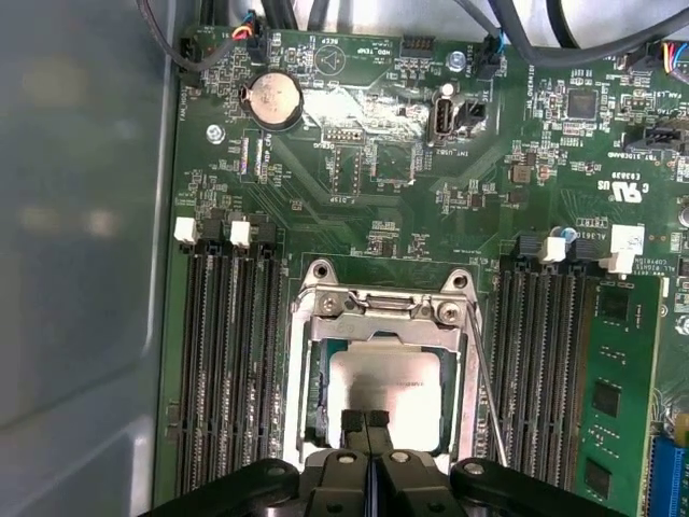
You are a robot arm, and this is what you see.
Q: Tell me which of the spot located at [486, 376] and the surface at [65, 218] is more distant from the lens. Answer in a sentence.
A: That's the spot located at [486, 376].
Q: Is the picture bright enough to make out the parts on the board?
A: Yes, it's well lit and the parts are easy to make out, though there's some glare on shiny areas.
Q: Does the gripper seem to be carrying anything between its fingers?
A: No, nothing visible
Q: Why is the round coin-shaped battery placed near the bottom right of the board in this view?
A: It isn't; the round battery is near the upper left of the board in this view.
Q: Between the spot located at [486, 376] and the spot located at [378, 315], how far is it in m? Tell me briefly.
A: Roughly 0.050m in a straight line.
